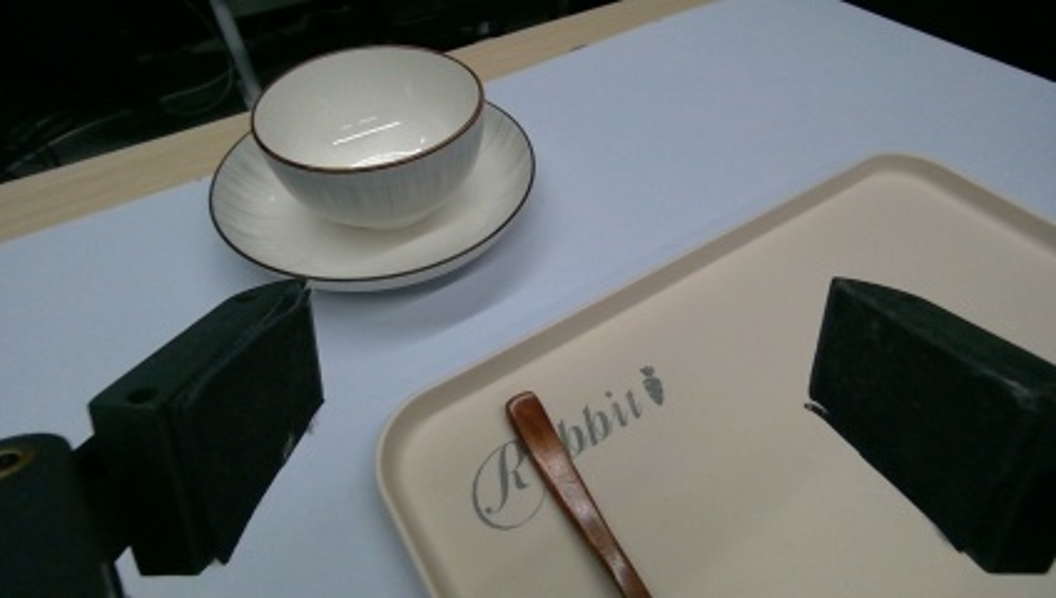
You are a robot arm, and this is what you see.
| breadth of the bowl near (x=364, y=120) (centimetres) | 10.9 |
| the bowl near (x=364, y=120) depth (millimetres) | 312 |
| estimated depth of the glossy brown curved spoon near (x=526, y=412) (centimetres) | 23.3 |
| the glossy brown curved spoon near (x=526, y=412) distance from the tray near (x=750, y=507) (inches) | 3.8 |
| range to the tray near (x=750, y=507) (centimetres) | 21.3 |
